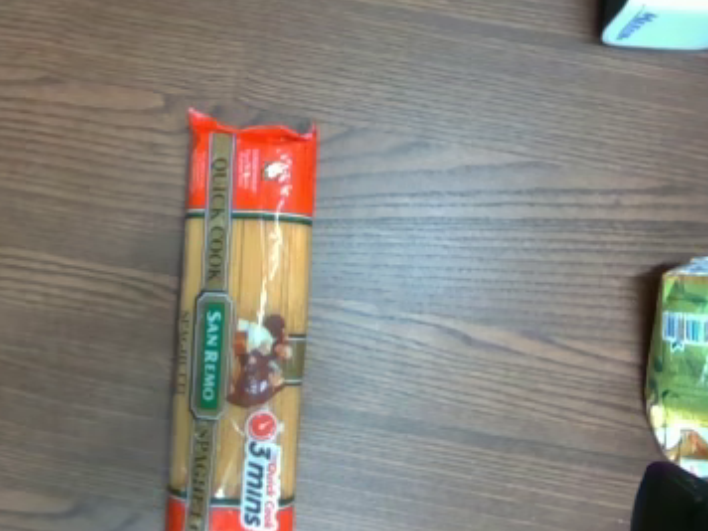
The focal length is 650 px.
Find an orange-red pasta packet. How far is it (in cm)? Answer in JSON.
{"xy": [251, 177], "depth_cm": 41.8}
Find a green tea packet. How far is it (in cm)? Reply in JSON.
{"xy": [707, 384], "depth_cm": 40.8}
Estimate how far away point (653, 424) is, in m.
0.434
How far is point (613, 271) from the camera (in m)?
0.449
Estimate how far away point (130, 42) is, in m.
0.452
